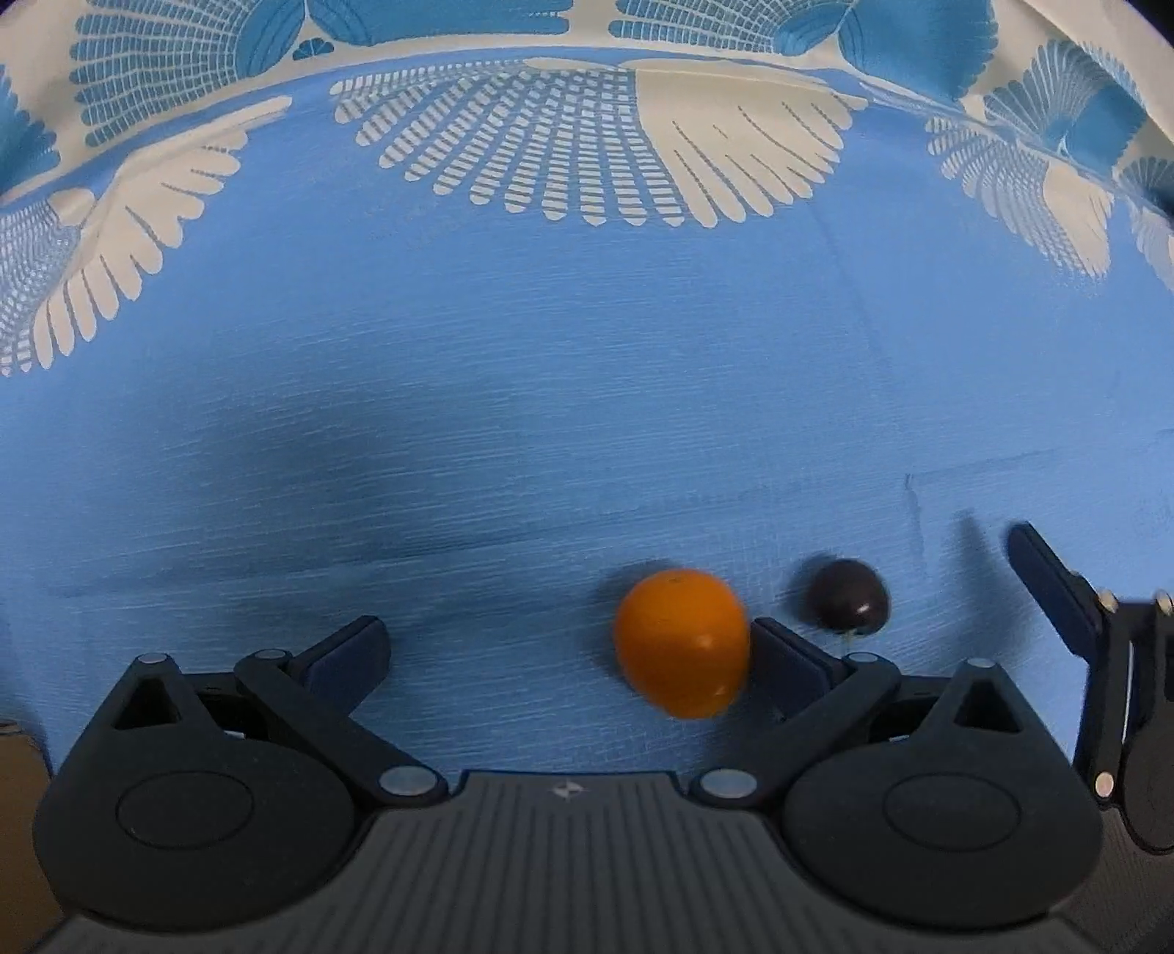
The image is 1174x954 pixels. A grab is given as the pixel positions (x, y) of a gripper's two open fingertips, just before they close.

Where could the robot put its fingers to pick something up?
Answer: [[838, 523], [848, 673]]

